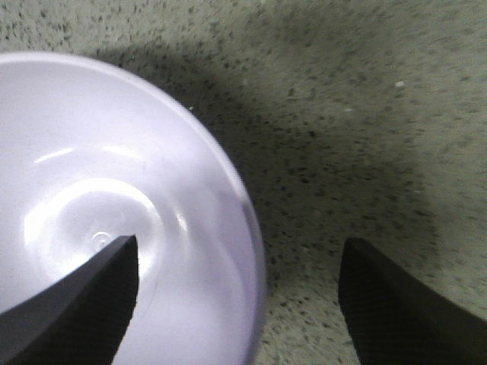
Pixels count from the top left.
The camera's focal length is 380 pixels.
- By how much should the gripper move forward to bring its tips level with the bowl near (107,160)? Use a full sentence.
- Depth-wise, along the approach, the bowl near (107,160) lies in front of the fingers by 0.044m.
- Sideways and up-down adjustment to point the claw at the bowl near (107,160)? Use a full sentence.
- In the plane at right angles to the fingers, the tool must move to align with the bowl near (107,160) by 0.054m left and 0.020m up.
